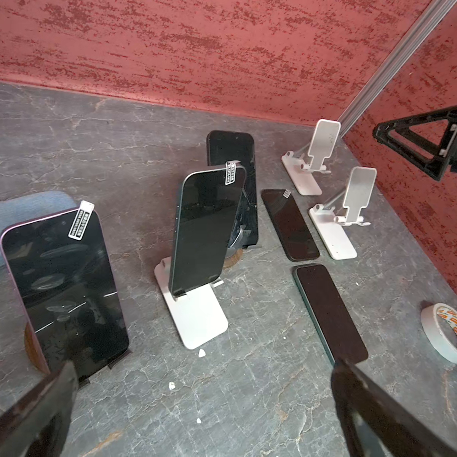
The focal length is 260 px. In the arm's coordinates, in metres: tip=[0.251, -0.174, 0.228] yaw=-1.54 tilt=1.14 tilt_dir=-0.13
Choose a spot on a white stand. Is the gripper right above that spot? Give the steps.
White stand: pixel (197, 315)
Going straight down, the gripper lands at: (130, 415)
Offset right in the picture ≈ 0.067 m
Offset up in the picture ≈ 0.100 m
Picture right, in the arm's axes = (cos(yaw), sin(yaw)) = (cos(-1.54), sin(-1.54)) = (0.031, -1.000)
Picture up, in the arm's axes = (-sin(yaw), cos(yaw)) = (1.000, 0.031)
Move = offset right · picture right + offset up · picture up = 0.067 · (0.031, -1.000) + 0.100 · (1.000, 0.031) = (0.102, -0.064) m
Target = tip + move = (0.251, -0.174) + (0.102, -0.064) = (0.353, -0.238) m
Length of the move = √(0.102² + (-0.064)²) = 0.120 m
Lined up (within 0.02 m)? 0.120 ≥ 0.02, so no
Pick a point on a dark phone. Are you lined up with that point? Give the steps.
Dark phone: pixel (286, 218)
Going straight down, the gripper lands at: (130, 415)
Offset right in the picture ≈ 0.244 m
Offset up in the picture ≈ 0.293 m
Picture right, in the arm's axes = (cos(yaw), sin(yaw)) = (cos(-1.54), sin(-1.54)) = (0.031, -1.000)
Picture up, in the arm's axes = (-sin(yaw), cos(yaw)) = (1.000, 0.031)
Move = offset right · picture right + offset up · picture up = 0.244 · (0.031, -1.000) + 0.293 · (1.000, 0.031) = (0.301, -0.235) m
Target = tip + move = (0.251, -0.174) + (0.301, -0.235) = (0.552, -0.409) m
Length of the move = √(0.301² + (-0.235)²) = 0.382 m
Lined up (within 0.02 m)? 0.382 ≥ 0.02, so no
